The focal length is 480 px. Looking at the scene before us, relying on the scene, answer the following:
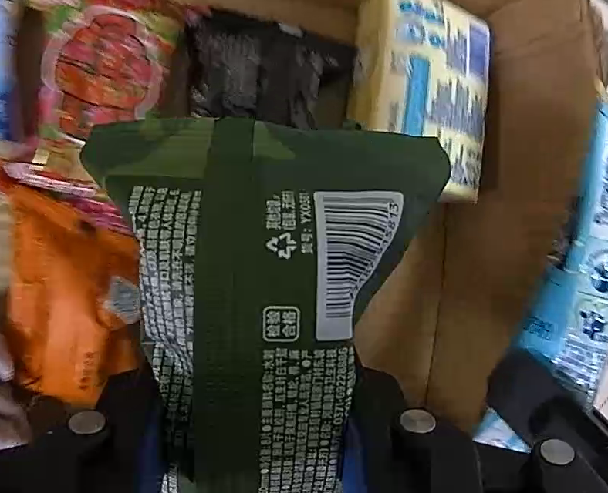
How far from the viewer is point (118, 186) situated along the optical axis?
91 millimetres

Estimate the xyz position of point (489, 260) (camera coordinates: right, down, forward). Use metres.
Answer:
(0.097, 0.009, 0.234)

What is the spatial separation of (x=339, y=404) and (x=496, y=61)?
209 mm

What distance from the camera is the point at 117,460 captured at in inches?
2.72

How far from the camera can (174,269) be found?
85mm

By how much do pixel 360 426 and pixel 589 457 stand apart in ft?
0.264

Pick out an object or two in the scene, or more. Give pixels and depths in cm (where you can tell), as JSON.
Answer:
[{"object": "black packet", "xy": [260, 62], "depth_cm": 19.7}, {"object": "orange packet", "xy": [67, 293], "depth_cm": 15.7}, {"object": "light blue bag", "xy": [592, 255]}, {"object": "dark green snack bag", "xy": [266, 269], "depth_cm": 8.6}, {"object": "red packet", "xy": [104, 54], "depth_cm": 16.6}, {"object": "yellow pack", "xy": [430, 68], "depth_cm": 19.8}]

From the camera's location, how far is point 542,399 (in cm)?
12.8

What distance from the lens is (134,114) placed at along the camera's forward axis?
17.6cm

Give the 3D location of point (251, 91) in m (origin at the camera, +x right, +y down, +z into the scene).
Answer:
(-0.022, -0.067, 0.197)

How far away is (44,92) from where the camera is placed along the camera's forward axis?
157 millimetres

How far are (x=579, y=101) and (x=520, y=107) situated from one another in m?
0.038

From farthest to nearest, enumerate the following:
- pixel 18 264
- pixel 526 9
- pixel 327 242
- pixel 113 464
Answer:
pixel 526 9 > pixel 18 264 > pixel 327 242 > pixel 113 464

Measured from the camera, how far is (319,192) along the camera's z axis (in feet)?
0.307

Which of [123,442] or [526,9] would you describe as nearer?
[123,442]

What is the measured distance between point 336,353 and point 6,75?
0.505 ft

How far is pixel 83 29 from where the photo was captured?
161 millimetres

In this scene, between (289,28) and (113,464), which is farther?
(289,28)
